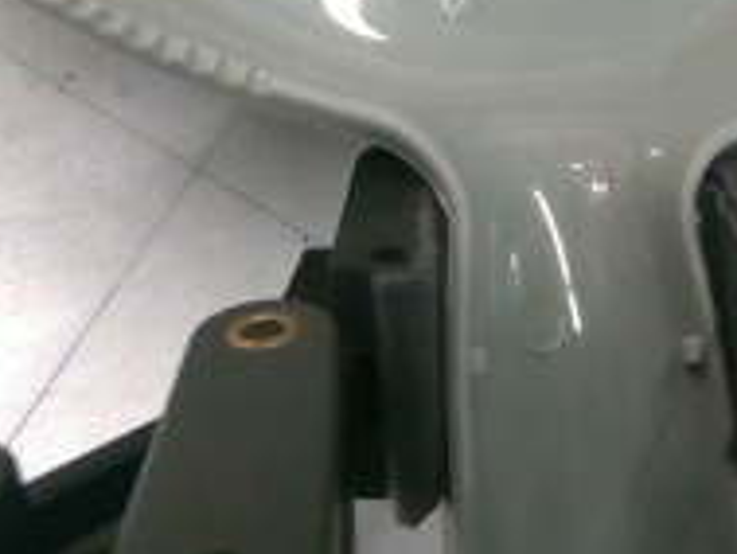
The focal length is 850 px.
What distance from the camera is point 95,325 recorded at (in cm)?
11.6

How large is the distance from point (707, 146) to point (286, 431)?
5.8cm

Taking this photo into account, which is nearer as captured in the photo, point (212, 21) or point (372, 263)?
point (372, 263)

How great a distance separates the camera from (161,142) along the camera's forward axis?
0.400ft

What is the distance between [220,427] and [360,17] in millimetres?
70

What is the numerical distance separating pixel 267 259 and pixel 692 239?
5.8 centimetres

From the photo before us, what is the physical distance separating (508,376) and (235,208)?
0.053 m

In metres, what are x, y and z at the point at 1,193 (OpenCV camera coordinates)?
(-0.046, -0.011, 0.118)

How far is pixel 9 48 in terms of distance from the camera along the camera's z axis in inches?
4.80

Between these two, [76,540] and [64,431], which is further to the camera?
[64,431]

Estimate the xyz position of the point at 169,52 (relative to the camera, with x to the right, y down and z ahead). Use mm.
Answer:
(-19, -22, 90)

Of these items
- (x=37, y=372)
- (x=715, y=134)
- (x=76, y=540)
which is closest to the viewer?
(x=76, y=540)

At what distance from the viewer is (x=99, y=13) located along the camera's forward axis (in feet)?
0.292

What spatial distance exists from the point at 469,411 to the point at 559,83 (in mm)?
53

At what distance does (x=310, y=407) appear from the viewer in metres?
0.069

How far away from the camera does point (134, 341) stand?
0.116m

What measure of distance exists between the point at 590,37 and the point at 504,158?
0.039 metres

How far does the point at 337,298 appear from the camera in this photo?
3.15 inches

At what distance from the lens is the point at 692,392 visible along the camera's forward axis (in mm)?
82

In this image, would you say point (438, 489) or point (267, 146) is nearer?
point (438, 489)

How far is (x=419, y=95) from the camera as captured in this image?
0.108 meters

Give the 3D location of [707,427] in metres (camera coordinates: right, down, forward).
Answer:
(0.034, 0.015, 0.081)

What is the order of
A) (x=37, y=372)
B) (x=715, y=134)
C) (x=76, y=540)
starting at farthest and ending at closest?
(x=37, y=372) > (x=715, y=134) > (x=76, y=540)
